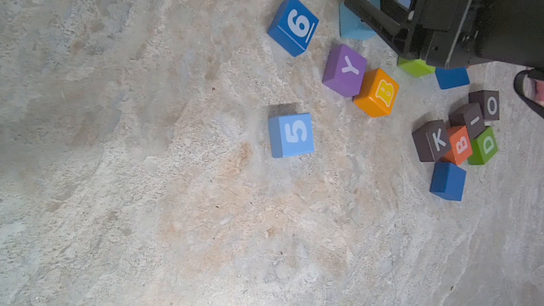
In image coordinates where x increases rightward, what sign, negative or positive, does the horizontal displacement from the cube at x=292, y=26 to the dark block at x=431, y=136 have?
Positive
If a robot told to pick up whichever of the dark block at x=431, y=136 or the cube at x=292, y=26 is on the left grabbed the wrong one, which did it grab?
The dark block
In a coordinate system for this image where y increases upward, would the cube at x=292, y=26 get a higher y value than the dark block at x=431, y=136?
Yes
